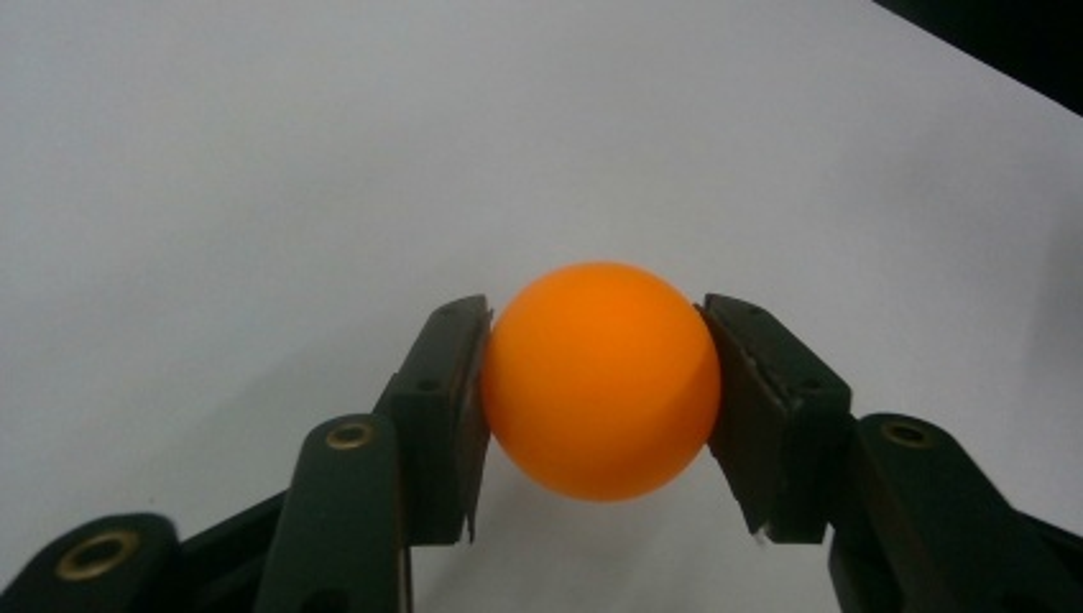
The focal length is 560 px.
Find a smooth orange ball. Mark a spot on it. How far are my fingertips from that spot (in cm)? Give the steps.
Where the fingertips would meet: pixel (589, 343), depth ~ 11.4 cm
Smooth orange ball: pixel (598, 369), depth ~ 6.7 cm
Ahead = object depth - fingertip depth = 6.7 - 11.4 = -4.7 cm
Right of the fingertips ~ -0.3 cm
Down from the fingertips ~ 0.0 cm
Distance = sqrt(ahead**2 + right**2 + down**2) = sqrt((-4.7)**2 + (-0.3)**2 + 0.0**2) = 4.7 cm
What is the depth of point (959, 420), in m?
0.18
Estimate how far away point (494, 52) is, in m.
0.23
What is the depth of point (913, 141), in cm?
26.0
